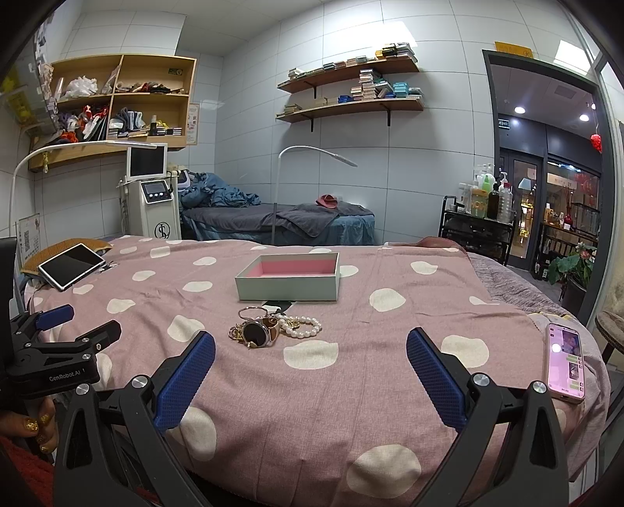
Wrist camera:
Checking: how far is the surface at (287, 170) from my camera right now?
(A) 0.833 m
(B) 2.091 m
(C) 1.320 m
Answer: (B)
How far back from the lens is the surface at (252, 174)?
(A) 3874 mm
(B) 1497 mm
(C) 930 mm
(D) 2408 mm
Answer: (D)
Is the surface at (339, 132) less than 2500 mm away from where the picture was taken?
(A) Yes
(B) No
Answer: (A)
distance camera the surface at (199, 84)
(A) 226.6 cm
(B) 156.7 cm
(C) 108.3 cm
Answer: (A)
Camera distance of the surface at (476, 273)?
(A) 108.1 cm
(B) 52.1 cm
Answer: (B)
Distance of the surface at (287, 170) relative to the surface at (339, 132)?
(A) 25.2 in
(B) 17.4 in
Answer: (A)
